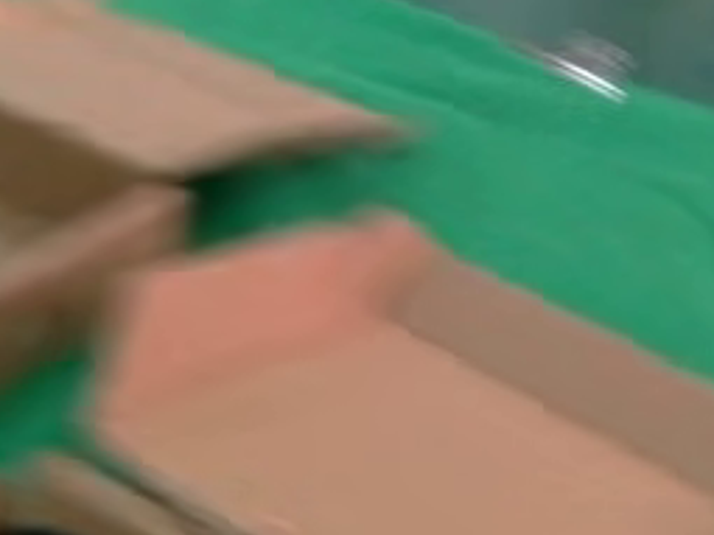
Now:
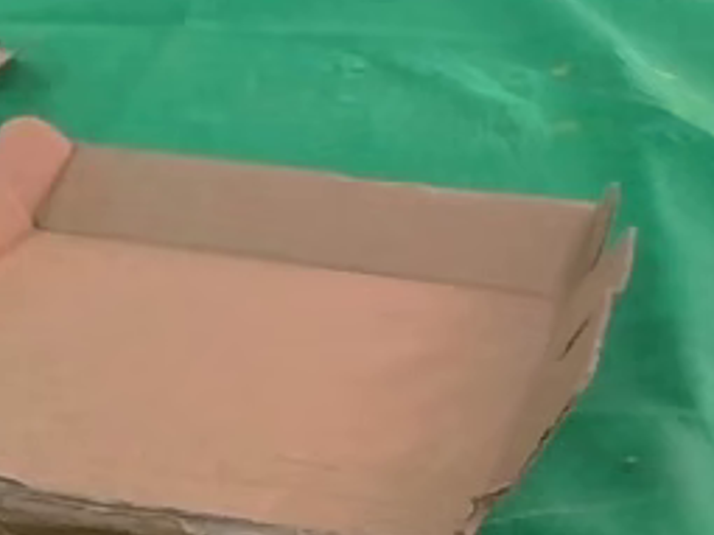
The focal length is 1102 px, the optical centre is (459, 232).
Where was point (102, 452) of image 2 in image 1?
out of view
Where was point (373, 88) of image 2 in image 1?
[703, 260]
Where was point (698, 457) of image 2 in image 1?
out of view
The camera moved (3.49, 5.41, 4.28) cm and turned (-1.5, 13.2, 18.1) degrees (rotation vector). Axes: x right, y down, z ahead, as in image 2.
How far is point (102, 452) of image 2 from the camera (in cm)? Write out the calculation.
In image 1: out of view, so can't triangulate
Depth ≈ 30.3 cm
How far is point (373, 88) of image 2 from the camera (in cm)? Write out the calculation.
In image 1: (703, 260)
Lens distortion: small
Without the rotation = (703, 260) rotated by (1.5, -13.2, -18.1) degrees = (442, 195)
Parallax in y = 195 - 88 = 107 px
Pixels from centre = 195 - 232 = -37 px
Depth = (focal length * move down - pixels from centre * move ahead) / parallax = (1102 * 5.41 - (-37) * 4.28) / 107 = (5961.82 - (-158.36)) / 107 = 6120.18 / 107 = 57.2 cm
